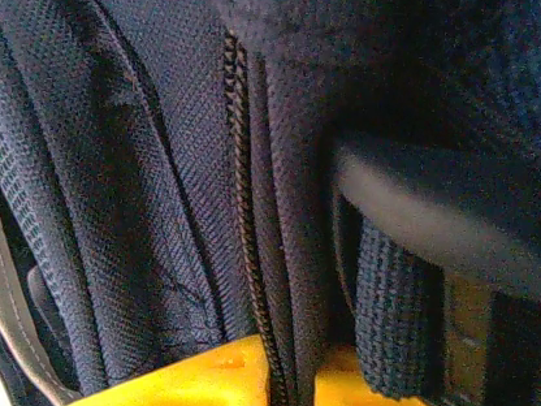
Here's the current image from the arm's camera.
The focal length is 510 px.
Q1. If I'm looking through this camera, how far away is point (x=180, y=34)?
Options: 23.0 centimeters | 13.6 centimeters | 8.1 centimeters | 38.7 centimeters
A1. 8.1 centimeters

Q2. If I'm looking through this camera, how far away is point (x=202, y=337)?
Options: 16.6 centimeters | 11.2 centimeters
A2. 11.2 centimeters

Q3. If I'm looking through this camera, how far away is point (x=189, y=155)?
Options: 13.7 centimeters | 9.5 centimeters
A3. 9.5 centimeters

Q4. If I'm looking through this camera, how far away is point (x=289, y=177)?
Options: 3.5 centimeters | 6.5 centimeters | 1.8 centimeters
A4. 6.5 centimeters

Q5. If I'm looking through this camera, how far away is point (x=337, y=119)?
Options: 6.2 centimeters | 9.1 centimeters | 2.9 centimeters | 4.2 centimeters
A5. 6.2 centimeters

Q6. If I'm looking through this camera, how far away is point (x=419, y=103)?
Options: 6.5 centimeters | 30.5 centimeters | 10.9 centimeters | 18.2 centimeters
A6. 6.5 centimeters

